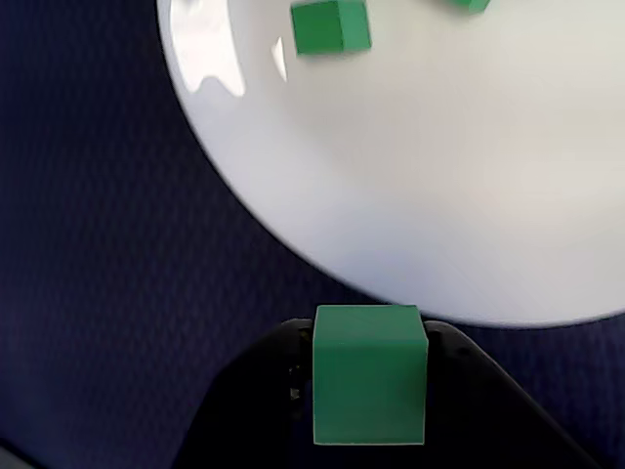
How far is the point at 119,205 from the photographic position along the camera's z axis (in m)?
0.24

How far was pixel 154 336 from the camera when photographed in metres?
0.25

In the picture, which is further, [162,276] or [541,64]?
[162,276]

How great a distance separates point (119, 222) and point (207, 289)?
0.06 metres

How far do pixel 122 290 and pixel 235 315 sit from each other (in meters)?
0.07

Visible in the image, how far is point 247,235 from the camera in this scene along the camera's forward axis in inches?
8.56

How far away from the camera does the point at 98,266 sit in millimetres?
253

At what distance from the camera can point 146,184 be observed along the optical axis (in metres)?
0.23

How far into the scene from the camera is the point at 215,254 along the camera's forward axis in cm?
22.5

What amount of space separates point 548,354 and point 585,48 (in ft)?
0.39

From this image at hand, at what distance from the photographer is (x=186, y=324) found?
24.1 cm

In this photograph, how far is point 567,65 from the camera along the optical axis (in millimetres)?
167

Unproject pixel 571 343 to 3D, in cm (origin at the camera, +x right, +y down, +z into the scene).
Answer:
(8.7, 4.4, 19.2)

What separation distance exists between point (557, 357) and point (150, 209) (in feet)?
0.62

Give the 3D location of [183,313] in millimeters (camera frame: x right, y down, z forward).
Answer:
(-79, 39, 240)

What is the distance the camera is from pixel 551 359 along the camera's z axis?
0.20 metres

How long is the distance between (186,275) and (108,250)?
0.05 metres

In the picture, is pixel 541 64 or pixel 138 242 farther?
pixel 138 242

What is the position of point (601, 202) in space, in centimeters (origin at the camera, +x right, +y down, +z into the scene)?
(8.8, -1.0, 17.1)

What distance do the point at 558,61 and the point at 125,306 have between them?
0.23 m
